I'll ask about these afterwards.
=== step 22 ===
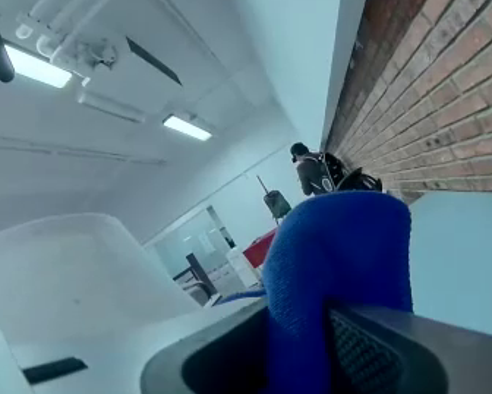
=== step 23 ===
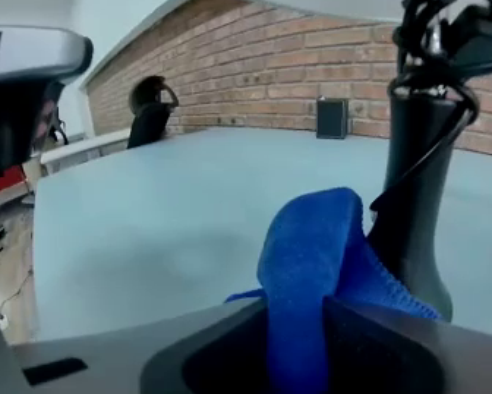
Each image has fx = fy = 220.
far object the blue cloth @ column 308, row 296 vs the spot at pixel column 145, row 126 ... The spot at pixel column 145, row 126.
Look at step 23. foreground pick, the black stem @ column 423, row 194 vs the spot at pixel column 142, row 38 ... The black stem @ column 423, row 194.
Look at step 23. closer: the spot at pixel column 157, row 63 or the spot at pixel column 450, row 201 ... The spot at pixel column 450, row 201.
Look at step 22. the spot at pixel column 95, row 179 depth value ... 4.28m.
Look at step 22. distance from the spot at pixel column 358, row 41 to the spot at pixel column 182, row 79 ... 2.89m.
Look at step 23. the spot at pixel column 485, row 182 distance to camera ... 0.27m.
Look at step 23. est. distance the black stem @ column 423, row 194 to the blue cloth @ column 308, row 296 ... 0.08m.
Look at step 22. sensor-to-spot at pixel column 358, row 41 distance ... 0.68m.
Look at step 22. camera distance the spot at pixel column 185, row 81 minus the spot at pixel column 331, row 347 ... 2.96m.
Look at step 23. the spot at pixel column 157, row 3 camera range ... 0.98m.
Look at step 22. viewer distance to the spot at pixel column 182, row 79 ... 3.00m.
